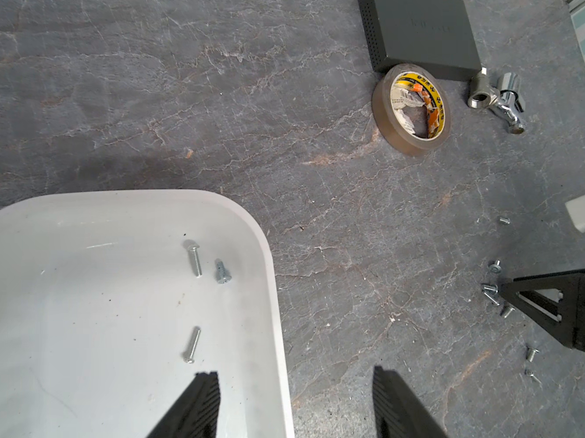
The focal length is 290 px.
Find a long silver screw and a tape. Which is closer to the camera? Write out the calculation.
Long silver screw: at (192, 249), depth ~ 23.3 cm
Tape: at (408, 98), depth ~ 34.4 cm
Comparison: 23.3 < 34.4
Closer to the camera: long silver screw
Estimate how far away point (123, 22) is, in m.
0.251
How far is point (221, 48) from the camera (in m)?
0.280
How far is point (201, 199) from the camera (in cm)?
18.3
